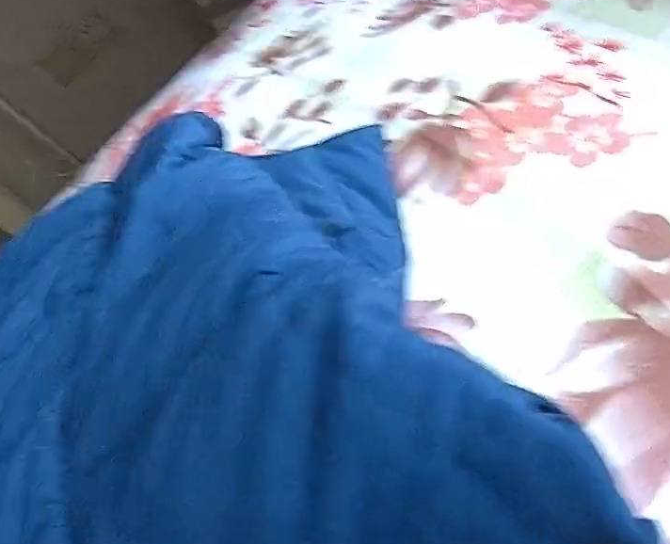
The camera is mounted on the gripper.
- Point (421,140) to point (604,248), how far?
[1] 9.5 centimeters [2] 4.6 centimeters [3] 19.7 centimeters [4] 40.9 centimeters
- 1
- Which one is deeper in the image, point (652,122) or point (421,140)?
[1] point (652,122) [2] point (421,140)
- 2
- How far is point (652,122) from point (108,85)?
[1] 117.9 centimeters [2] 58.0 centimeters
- 1
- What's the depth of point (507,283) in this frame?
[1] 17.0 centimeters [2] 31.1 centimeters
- 1
